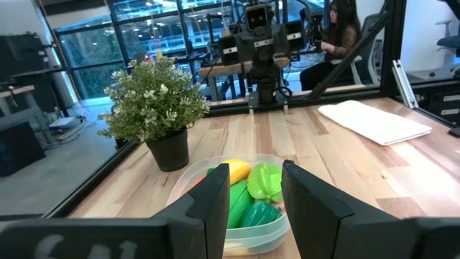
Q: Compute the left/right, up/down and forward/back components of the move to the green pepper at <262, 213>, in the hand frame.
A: Right 2.4 centimetres, then down 12.4 centimetres, then forward 12.4 centimetres
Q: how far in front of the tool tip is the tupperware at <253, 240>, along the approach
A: 9.3 centimetres
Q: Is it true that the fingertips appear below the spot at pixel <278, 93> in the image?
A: Yes
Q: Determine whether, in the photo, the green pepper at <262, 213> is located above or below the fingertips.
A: Below
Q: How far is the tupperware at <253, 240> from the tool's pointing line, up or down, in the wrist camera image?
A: Down 13.4 centimetres
